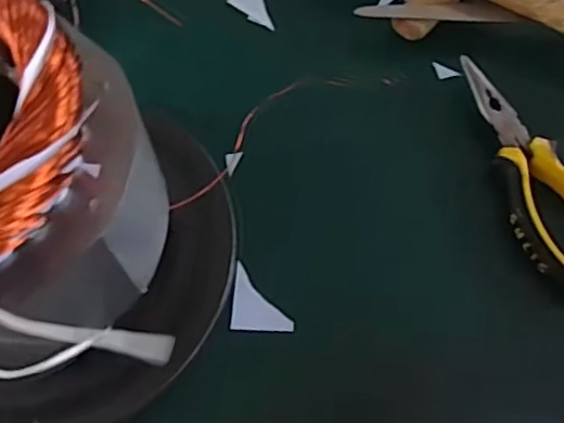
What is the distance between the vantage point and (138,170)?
30.7 centimetres

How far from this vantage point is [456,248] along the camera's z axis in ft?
1.21

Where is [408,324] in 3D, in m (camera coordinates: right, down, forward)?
(0.074, 0.066, 0.373)

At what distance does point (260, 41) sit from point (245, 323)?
190 millimetres

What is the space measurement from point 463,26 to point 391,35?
0.05m

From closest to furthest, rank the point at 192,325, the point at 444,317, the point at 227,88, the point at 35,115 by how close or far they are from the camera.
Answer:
1. the point at 35,115
2. the point at 192,325
3. the point at 444,317
4. the point at 227,88

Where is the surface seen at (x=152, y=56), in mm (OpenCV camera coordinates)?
(-85, -102, 416)

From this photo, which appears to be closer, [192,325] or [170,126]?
[192,325]

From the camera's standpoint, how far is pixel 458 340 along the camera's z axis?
0.36 m

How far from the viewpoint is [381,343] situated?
372 millimetres

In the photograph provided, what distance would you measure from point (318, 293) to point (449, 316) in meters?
0.08

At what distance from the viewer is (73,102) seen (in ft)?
0.73

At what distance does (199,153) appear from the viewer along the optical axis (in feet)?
1.24

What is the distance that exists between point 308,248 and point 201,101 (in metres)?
0.12

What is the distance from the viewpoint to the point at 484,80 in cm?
38.4

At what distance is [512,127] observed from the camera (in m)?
0.37

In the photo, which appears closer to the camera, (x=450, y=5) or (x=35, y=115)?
(x=35, y=115)

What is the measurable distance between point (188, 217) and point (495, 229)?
17.3cm

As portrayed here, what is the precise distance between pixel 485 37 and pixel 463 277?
0.559 ft

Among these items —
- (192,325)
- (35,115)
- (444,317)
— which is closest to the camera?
(35,115)

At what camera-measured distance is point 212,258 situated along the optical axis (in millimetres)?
344

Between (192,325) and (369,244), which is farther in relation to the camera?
(369,244)

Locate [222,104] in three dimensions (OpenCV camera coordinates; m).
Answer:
(-0.037, -0.068, 0.401)
